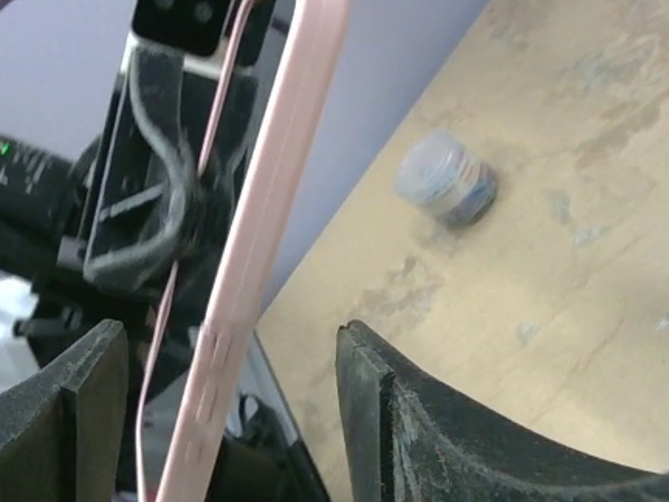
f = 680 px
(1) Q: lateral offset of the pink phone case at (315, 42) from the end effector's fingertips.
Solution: right 18 mm
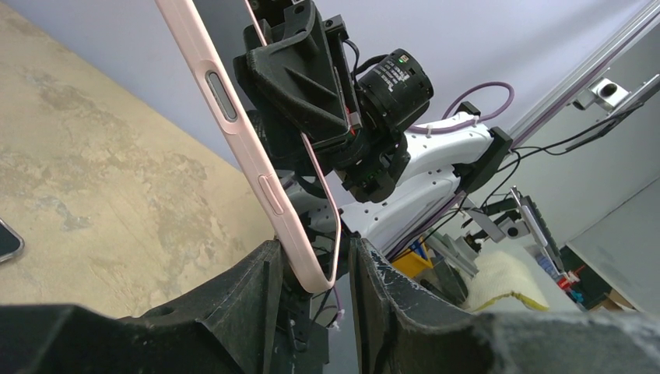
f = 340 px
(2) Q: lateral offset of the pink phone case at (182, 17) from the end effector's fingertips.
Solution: left 41 mm
